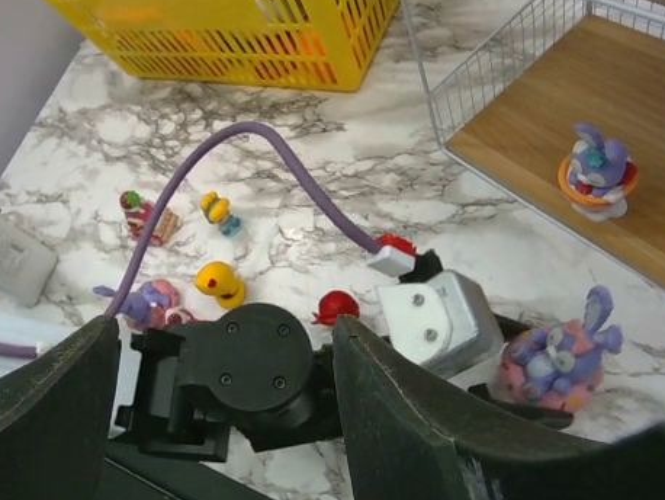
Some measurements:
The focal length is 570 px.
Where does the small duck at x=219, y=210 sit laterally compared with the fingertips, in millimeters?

20mm left.

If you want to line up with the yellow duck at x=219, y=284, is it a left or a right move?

That's left.

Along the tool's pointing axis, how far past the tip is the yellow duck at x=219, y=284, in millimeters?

Looks like 247mm.

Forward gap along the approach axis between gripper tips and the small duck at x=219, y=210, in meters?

Still 0.335m.

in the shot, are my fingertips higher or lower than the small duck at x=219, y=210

The fingertips are lower in the shot.

